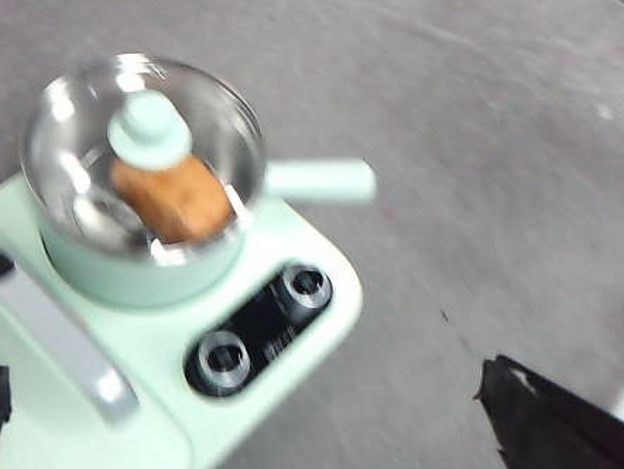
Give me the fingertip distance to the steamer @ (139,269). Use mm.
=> 270 mm
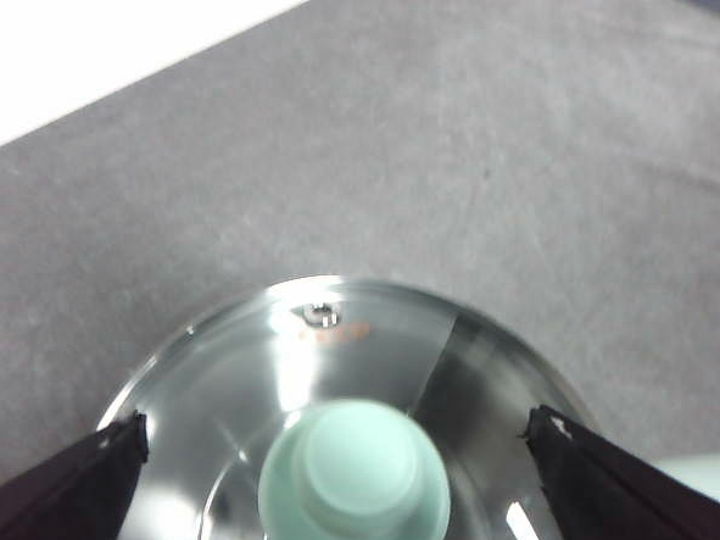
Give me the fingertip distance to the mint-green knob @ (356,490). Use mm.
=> 15 mm
